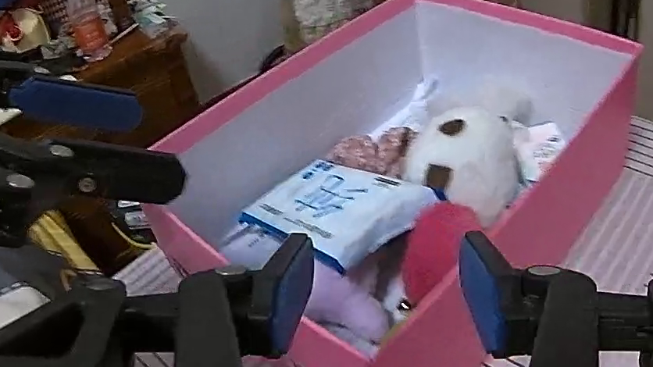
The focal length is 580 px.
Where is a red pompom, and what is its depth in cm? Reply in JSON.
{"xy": [439, 232], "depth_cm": 32.8}
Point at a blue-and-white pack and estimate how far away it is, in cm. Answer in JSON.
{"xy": [347, 211], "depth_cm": 35.5}
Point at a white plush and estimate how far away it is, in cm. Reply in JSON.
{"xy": [465, 151], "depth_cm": 36.2}
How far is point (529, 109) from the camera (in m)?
0.459
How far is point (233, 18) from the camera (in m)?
1.607
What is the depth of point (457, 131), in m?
0.369
